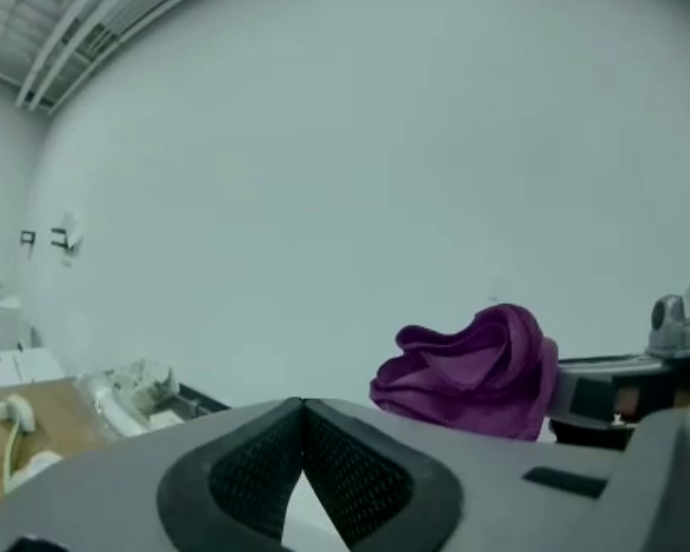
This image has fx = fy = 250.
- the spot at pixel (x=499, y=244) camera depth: 463 millimeters
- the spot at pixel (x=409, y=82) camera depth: 535 millimeters
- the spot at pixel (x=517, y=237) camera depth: 456 millimeters
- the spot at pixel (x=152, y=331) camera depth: 634 millimeters
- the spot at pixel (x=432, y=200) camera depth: 499 millimeters
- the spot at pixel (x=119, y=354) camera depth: 668 millimeters
